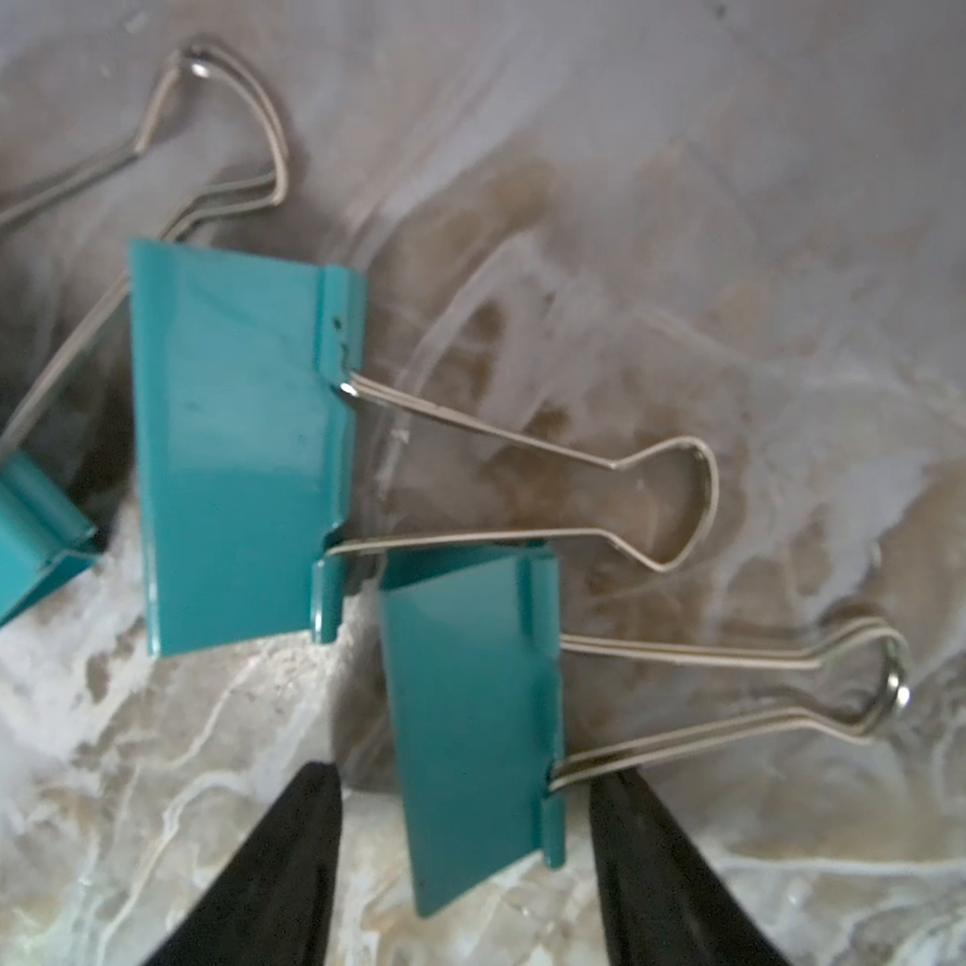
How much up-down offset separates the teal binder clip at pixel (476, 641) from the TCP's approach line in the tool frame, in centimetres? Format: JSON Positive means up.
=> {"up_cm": 3.5}
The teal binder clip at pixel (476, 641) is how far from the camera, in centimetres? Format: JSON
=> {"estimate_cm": 7.5}
